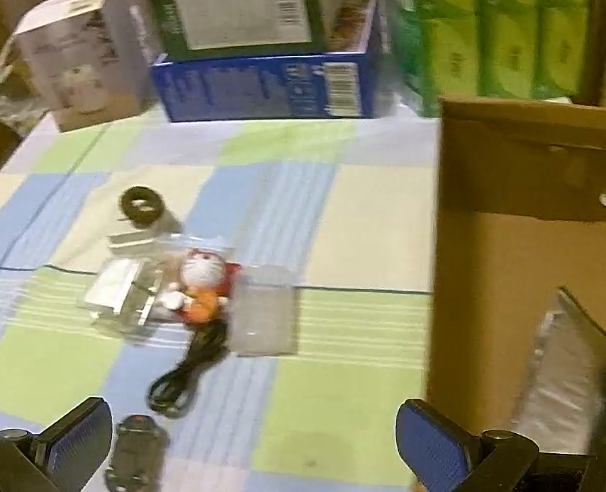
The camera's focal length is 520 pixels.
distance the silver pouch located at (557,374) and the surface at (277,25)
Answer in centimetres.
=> Best guess: 46.4cm.
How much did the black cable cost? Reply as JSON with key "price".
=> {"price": "can't tell from the photo"}
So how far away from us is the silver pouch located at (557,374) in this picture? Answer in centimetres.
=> Close to 32.4cm.
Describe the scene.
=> Several small items, including a red and white figure, a coiled black cable and clear plastic pieces, lie on a pastel checked cloth. An open cardboard box stands on the right, and more boxes and green packages are at the back. Two gripper fingers with blue pads show at the bottom.
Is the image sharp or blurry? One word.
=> Blurry
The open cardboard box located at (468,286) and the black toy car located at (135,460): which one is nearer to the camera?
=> The black toy car is nearer the lens.
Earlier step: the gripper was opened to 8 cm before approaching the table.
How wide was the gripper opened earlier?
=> 8 cm
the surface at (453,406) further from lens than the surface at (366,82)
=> no
